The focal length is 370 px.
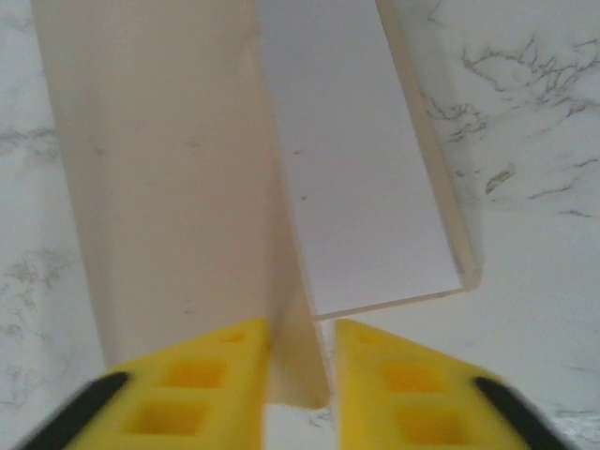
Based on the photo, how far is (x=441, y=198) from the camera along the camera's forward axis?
0.177 meters

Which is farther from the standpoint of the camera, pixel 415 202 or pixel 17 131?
pixel 17 131

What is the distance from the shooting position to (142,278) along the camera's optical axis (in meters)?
0.256

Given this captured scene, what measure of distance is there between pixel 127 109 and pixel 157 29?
57mm

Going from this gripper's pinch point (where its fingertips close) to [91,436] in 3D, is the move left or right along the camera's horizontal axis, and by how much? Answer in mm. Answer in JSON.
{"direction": "left", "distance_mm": 30}

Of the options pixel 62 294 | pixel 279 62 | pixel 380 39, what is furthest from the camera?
pixel 62 294

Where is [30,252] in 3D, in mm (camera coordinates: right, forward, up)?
(-234, 317, -26)

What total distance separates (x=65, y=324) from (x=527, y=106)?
13.86 inches

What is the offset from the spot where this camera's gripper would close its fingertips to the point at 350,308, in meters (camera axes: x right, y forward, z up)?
(0.027, 0.102, -0.016)

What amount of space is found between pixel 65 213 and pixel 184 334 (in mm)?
149

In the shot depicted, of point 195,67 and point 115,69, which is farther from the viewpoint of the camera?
point 115,69

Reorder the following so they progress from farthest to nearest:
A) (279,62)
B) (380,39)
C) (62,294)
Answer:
(62,294) → (279,62) → (380,39)

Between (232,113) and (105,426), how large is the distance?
190mm

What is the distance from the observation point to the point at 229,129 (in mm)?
221

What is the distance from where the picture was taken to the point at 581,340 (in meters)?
0.156

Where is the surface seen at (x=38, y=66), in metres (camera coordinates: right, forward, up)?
(-0.218, 0.305, 0.132)

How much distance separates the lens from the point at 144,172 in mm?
252

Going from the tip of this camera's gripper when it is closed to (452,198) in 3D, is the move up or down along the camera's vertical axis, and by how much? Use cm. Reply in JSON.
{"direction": "up", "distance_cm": 4.2}

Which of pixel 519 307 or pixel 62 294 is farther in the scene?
pixel 62 294

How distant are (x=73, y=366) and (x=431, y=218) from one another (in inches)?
11.78

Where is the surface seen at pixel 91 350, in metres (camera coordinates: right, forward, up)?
(-0.163, 0.286, -0.100)

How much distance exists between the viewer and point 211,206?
9.00 inches

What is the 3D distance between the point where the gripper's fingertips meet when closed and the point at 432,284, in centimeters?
10.7

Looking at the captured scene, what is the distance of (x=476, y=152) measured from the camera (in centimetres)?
17.0

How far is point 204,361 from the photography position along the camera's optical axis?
0.073 meters

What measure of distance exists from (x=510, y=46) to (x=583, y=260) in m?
0.099

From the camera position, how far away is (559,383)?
15.9 centimetres
